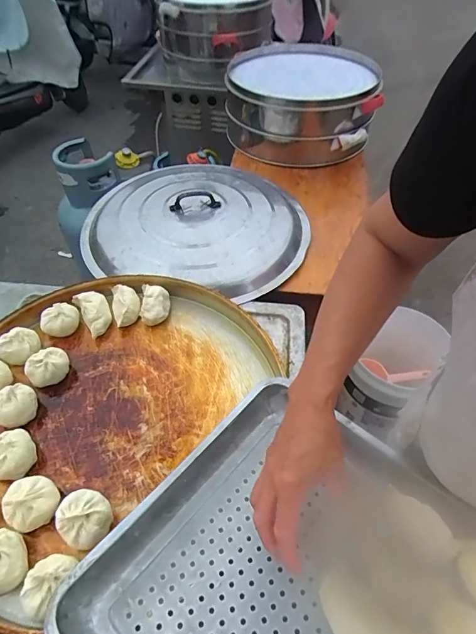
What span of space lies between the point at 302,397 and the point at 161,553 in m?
0.26

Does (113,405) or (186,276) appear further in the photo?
(186,276)

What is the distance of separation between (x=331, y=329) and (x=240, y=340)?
0.33m

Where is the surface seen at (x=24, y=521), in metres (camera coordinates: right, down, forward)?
(-0.275, 0.264, 0.503)

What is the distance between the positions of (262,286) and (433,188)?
1.685 ft

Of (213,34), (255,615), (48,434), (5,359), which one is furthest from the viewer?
(213,34)

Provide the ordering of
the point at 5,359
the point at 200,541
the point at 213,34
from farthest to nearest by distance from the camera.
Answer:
1. the point at 213,34
2. the point at 5,359
3. the point at 200,541

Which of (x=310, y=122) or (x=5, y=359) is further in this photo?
(x=310, y=122)

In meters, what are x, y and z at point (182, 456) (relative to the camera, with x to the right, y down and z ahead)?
(-0.084, 0.210, 0.592)

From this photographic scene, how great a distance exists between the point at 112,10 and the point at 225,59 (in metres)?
0.96

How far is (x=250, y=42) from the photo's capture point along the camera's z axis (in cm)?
153.4

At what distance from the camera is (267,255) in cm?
89.1

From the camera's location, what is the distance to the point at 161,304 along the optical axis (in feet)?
2.41

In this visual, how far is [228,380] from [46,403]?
305 millimetres

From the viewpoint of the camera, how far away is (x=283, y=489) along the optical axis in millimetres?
380

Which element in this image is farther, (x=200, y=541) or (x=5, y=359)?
(x=5, y=359)

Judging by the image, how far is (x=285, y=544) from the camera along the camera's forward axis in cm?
37.3

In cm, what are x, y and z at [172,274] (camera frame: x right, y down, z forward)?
(-14.1, -9.3, 84.3)

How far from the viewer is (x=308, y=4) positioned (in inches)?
89.94

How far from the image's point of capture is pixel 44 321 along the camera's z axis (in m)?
0.70

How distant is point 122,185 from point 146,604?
0.93 m

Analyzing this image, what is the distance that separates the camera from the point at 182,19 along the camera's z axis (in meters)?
1.39

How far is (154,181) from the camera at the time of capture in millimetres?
1051
